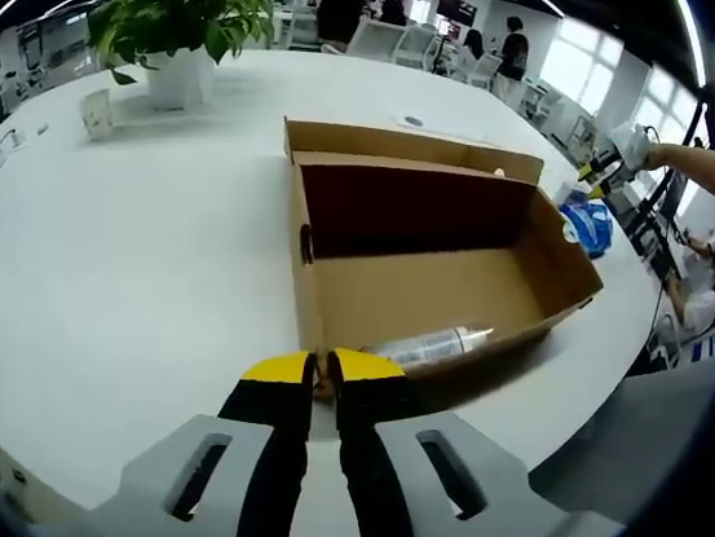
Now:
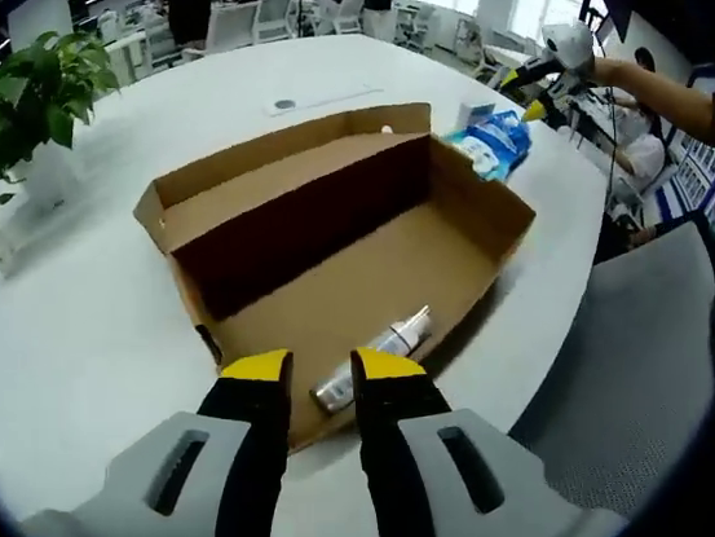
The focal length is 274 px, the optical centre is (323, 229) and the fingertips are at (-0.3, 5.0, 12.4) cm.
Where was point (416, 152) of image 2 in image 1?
[519, 198]
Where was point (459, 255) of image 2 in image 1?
[523, 305]
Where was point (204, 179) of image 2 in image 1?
[332, 141]
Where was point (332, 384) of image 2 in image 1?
[396, 354]
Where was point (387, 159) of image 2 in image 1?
[495, 190]
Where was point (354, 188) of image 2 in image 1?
[462, 200]
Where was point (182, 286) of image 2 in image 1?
[301, 193]
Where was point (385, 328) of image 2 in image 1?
[450, 327]
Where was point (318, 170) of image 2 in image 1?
[441, 168]
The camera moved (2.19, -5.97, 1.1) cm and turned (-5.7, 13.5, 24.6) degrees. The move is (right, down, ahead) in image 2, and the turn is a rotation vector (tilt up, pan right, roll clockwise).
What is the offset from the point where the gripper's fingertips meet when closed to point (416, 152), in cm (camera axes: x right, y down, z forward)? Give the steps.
In image 1: (519, 198)
Lens distortion: too large to triangulate
Depth: about 28.4 cm
Right of the camera: about 10.4 cm
Down from the camera: about -8.6 cm
From the fingertips = (right, down, depth) - fingertips = (10.4, -8.6, 28.4) - (-0.3, 5.0, 12.4) = (10.7, -13.6, 16.0) cm
If I closed now, would that point be between the fingertips? no
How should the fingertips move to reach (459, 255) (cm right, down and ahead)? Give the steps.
In image 1: (523, 305)
Lens distortion: too large to triangulate
Depth: about 28.3 cm
Right of the camera: about 15.5 cm
Down from the camera: about 3.0 cm
From the fingertips = (right, down, depth) - fingertips = (15.5, 3.0, 28.3) - (-0.3, 5.0, 12.4) = (15.8, -2.0, 15.9) cm
If I closed now, would that point be between the fingertips? no
